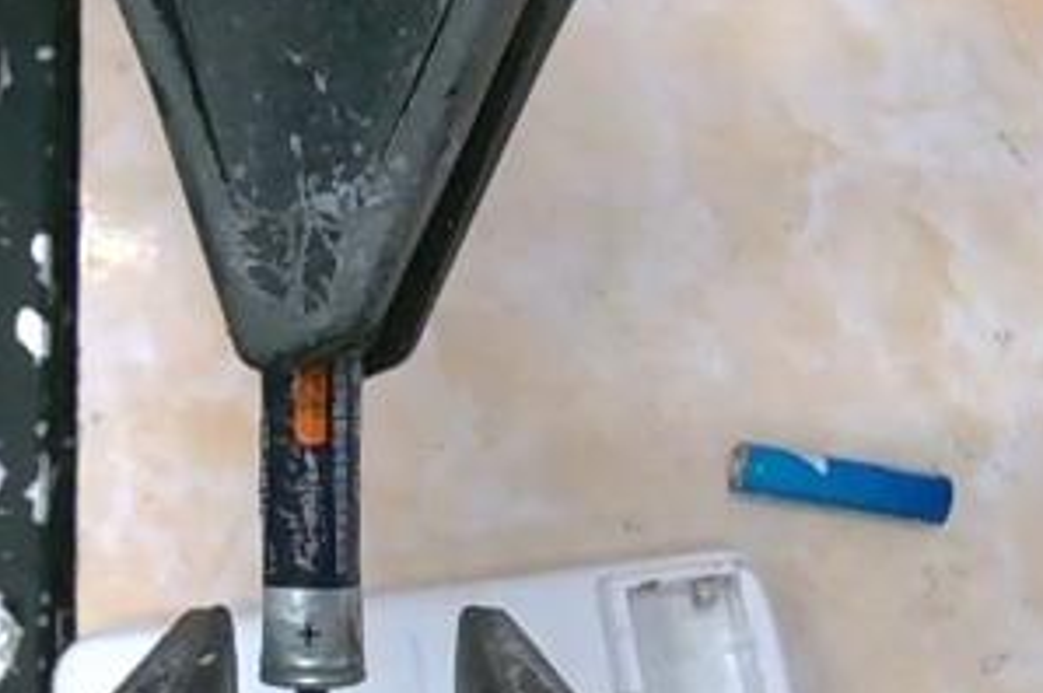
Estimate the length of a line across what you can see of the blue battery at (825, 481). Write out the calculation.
True size ≈ 4.4 cm
Opposite edges: (729, 465), (950, 502)
Size in the image = √((950 − 729)² + (502 − 465)²) = 224 px
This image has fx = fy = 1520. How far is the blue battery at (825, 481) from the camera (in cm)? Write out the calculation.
Distance from the camera = focal length × true size ÷ size in the image = 1520 × 4.4 ÷ 224 = 29.9 cm
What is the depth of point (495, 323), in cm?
31.0
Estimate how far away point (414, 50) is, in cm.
13.0
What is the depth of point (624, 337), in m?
0.311
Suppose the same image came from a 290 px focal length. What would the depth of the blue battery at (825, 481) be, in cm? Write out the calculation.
Distance from the camera = focal length × true size ÷ size in the image = 290 × 4.4 ÷ 224 = 5.7 cm
